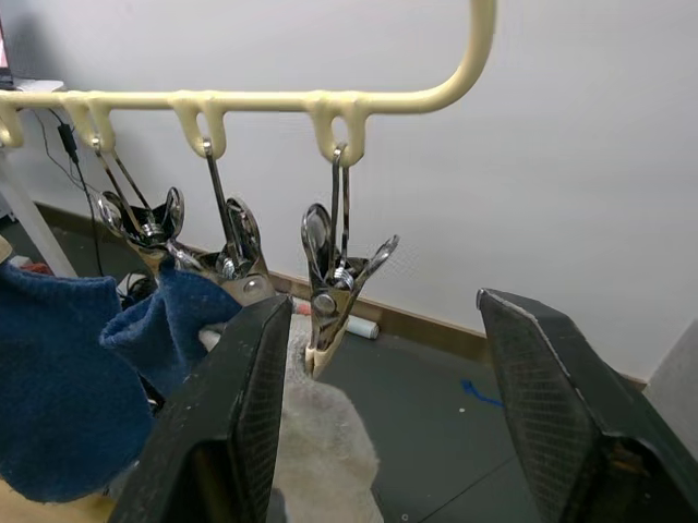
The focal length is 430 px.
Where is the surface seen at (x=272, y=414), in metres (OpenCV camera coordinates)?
(-0.014, 0.029, 0.079)

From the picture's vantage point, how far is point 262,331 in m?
0.080

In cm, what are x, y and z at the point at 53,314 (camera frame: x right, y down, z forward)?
(-16.8, 3.3, 23.8)

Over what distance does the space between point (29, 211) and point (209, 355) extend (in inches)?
46.94

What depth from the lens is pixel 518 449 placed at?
8.3 centimetres

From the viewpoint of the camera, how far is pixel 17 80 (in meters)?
0.998

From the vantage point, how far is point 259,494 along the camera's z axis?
7.1cm

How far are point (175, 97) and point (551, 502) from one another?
0.160 meters

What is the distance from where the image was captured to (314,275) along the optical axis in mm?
183

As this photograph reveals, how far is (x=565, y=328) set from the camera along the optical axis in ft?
0.250

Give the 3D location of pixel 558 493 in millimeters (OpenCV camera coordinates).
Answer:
(34, 38, 68)

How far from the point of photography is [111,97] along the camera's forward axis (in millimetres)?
175

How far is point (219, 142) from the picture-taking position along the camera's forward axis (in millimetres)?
155

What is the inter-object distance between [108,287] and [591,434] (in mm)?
258

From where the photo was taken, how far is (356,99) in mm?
139

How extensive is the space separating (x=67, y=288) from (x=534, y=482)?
0.252 m
